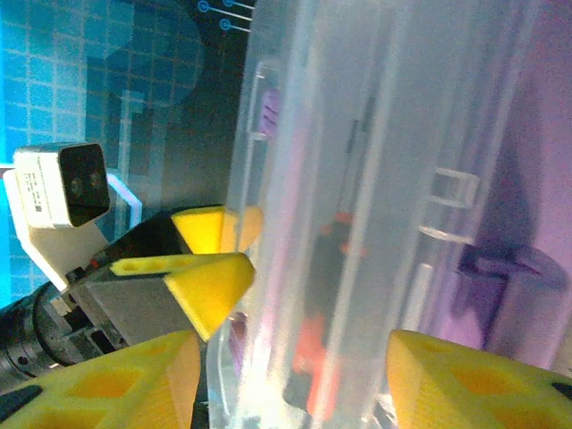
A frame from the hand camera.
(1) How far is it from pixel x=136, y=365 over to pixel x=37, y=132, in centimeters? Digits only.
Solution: 63.1
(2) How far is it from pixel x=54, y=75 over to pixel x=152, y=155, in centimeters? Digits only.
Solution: 18.5
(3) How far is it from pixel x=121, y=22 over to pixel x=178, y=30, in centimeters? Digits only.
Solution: 8.7
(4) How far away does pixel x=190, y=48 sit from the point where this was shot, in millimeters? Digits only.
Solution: 589
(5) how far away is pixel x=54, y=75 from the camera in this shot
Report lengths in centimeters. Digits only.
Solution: 54.0
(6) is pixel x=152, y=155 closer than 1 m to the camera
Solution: yes
